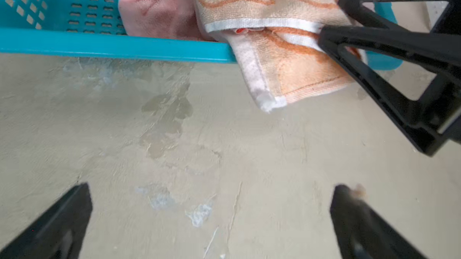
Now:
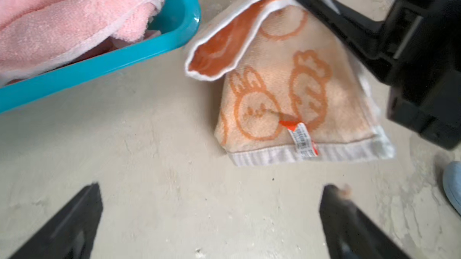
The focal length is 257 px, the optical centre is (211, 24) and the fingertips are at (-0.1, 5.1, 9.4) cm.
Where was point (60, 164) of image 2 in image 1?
[234, 129]
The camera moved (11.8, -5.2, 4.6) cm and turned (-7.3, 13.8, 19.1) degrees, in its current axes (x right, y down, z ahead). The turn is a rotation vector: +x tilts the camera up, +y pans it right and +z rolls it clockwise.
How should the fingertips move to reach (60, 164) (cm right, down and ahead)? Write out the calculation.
In image 1: (234, 129)
Lens distortion: small
Without the rotation = (234, 129) rotated by (7.3, -13.8, -19.1) degrees = (200, 90)
Shift in x = 200 - 60 = 140 px
Pixels from centre = 200 - 211 = -11 px
Depth = (focal length * move right - pixels from centre * move ahead) / shift = (257 * 11.8 - (-11) * 4.6) / 140 = (3032.6 - (-50.6)) / 140 = 3083.2 / 140 = 22.0 cm
Right of the camera ~ -12.9 cm
Down from the camera ~ 11.2 cm
From the fingertips = (right, down, depth) - fingertips = (-12.9, 11.2, 22.0) - (-0.1, 5.1, 9.4) = (-12.8, 6.1, 12.6) cm
Between the fingers? no
